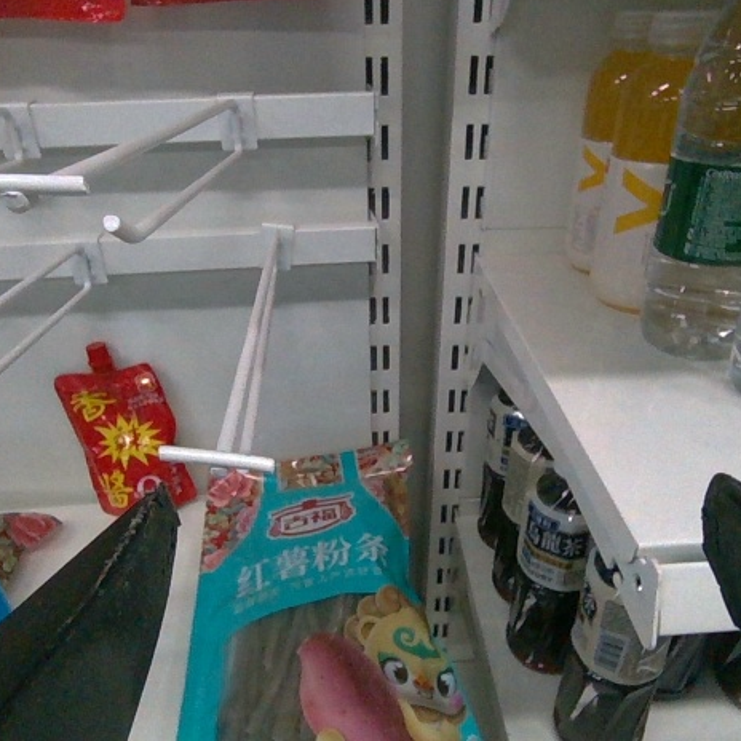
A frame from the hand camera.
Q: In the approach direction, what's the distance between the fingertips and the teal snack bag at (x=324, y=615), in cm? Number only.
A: 23.3
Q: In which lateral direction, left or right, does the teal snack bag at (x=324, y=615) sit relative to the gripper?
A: left
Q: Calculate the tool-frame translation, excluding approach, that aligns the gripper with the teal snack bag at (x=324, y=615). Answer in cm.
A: 4.8 to the left / 31.3 down
